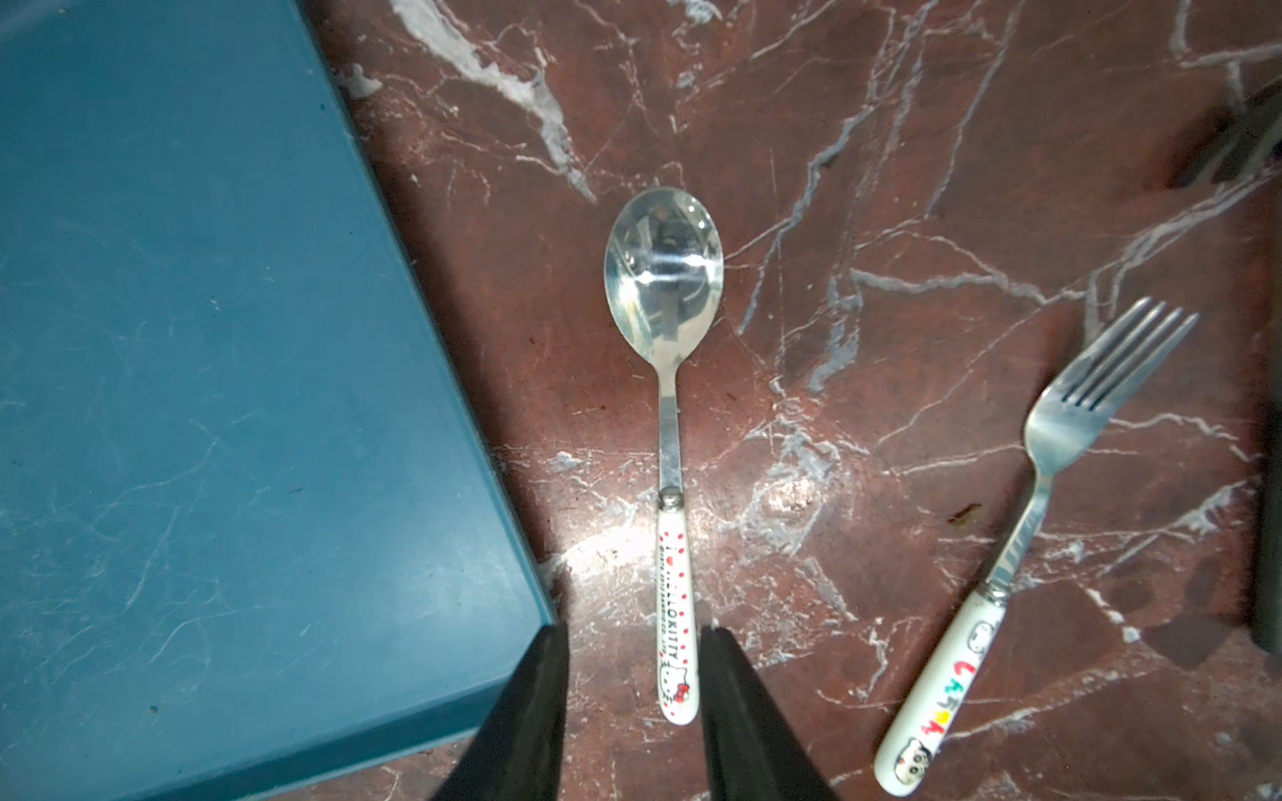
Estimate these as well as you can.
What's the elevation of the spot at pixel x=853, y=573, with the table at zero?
about 0.0 cm
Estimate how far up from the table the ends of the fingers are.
about 7.2 cm
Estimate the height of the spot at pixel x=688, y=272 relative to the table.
about 2.5 cm
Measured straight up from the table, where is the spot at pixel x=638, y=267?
about 2.5 cm
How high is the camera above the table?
about 15.4 cm
